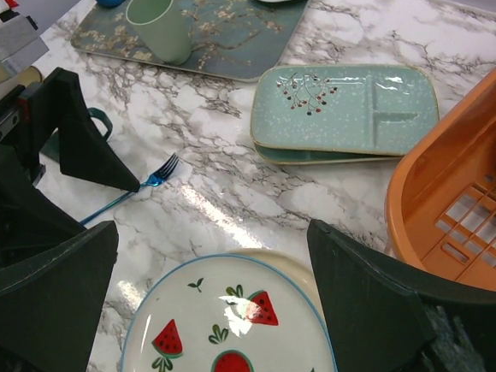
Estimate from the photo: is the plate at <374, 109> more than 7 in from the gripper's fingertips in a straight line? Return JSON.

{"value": true}

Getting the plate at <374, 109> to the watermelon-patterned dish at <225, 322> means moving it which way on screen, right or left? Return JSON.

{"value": "left"}

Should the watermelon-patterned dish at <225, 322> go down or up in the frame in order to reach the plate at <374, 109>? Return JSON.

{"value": "up"}

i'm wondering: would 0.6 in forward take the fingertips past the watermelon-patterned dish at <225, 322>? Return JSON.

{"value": false}

